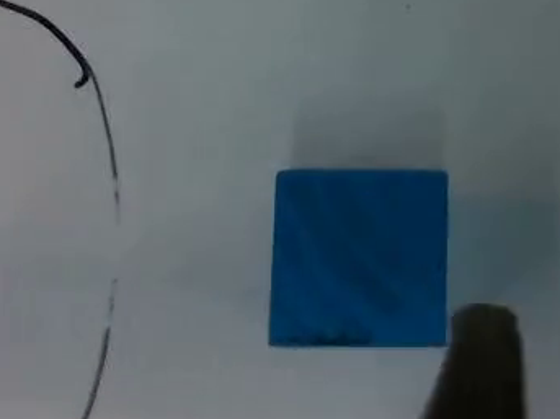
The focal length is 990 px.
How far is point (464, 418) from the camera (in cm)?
9.1
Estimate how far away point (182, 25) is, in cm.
34.5
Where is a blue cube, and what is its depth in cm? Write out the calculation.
Position in the image: (360, 255)
Opposite edges: (358, 346), (360, 169)
Apparent size = √((360 − 358)² + (346 − 169)²) = 177 px
True size ≈ 4.9 cm
Distance from the camera = focal length × true size / apparent size = 990 × 4.9 / 177 = 27.4 cm
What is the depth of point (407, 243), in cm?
27.8
